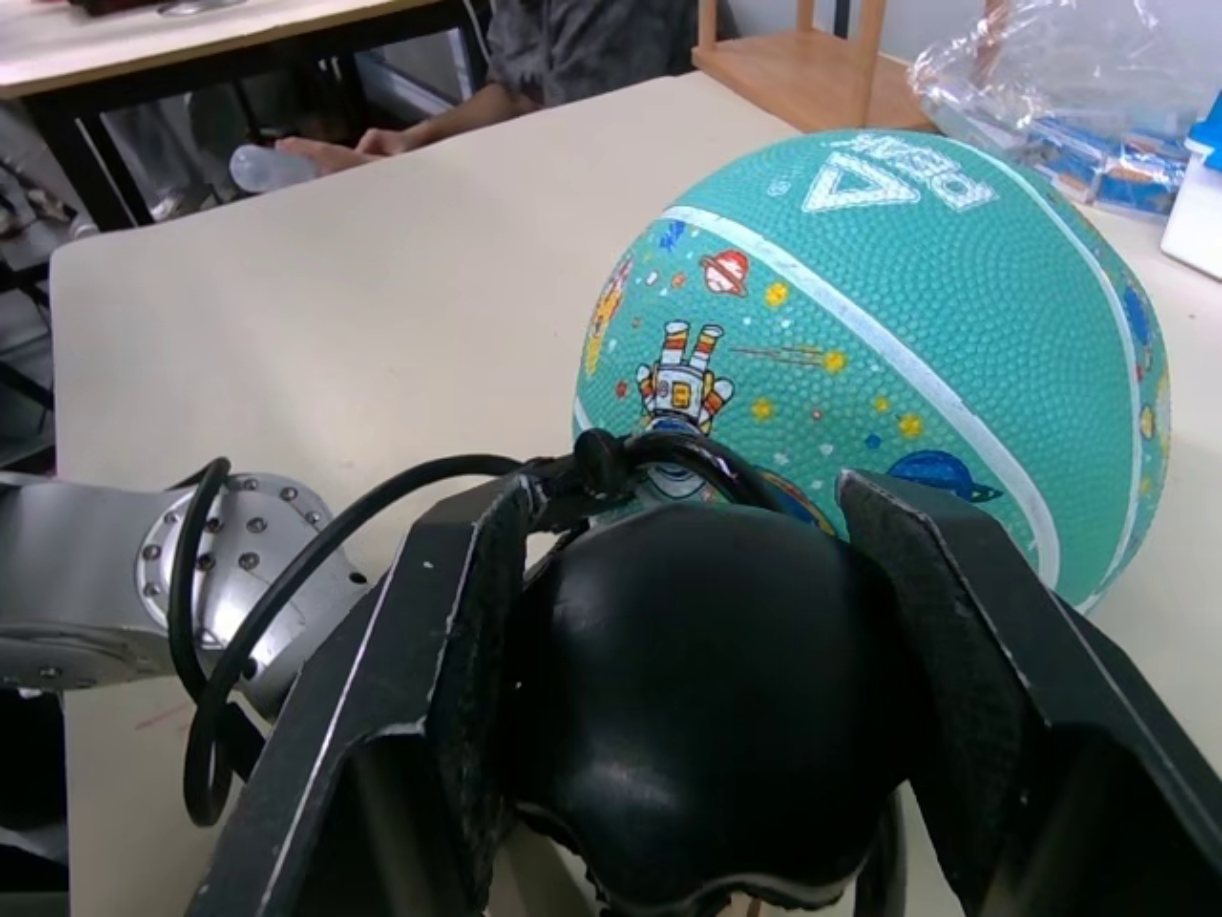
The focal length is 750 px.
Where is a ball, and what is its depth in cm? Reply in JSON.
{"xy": [875, 300], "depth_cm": 16.8}
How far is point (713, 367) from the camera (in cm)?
18.0
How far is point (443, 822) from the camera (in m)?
0.06
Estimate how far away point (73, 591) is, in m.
0.22
